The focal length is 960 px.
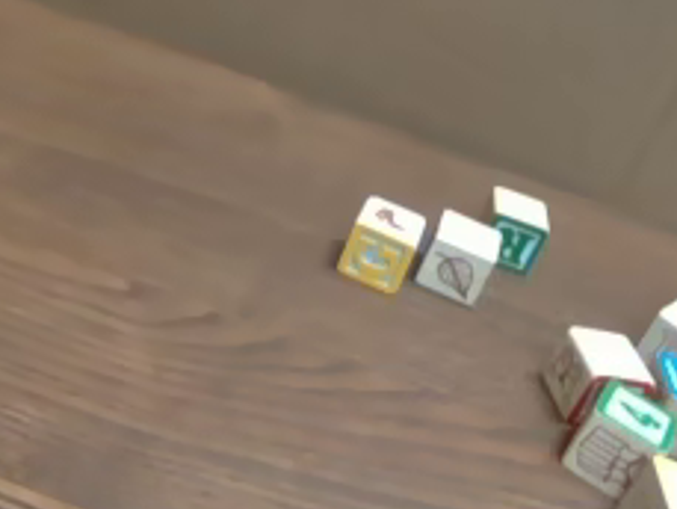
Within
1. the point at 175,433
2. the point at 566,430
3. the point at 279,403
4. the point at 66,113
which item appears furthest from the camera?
the point at 66,113

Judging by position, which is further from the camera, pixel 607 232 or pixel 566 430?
pixel 607 232

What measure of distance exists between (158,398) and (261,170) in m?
0.198

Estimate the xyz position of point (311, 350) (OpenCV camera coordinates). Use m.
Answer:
(-0.013, 0.040, 0.409)

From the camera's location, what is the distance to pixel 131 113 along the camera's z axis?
52.7 centimetres

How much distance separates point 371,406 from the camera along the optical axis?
1.286 ft

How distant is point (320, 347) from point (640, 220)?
320 millimetres

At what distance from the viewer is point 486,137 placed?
0.641 m

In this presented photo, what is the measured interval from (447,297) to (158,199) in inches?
5.87

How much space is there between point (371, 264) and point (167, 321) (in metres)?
0.113

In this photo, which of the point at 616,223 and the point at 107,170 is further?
the point at 616,223

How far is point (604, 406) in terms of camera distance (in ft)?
1.298

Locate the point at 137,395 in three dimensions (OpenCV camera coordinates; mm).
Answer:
(-74, 51, 350)

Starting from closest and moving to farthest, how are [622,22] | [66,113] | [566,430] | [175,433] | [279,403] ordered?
[175,433], [279,403], [566,430], [66,113], [622,22]

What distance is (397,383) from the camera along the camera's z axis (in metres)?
0.411

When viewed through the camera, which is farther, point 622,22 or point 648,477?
point 622,22

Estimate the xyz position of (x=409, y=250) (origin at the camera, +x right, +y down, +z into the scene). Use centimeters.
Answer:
(3.1, -0.3, 45.4)

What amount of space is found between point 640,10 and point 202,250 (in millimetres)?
317

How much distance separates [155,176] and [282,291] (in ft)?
0.324

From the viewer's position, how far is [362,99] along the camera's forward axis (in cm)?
64.1

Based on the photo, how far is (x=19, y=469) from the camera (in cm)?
30.3

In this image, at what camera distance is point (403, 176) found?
579 millimetres

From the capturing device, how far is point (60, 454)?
315 millimetres
